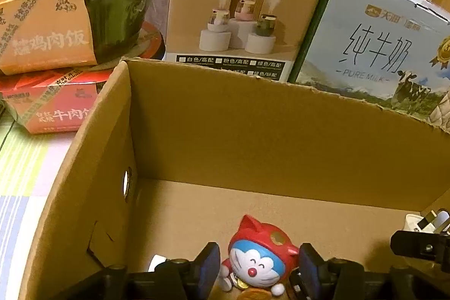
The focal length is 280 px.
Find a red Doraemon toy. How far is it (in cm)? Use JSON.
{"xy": [262, 258], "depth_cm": 17.0}
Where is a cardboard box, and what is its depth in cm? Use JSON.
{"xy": [241, 10], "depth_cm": 21.1}
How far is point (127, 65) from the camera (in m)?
0.15
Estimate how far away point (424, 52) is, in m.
0.28
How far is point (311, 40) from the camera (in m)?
0.25
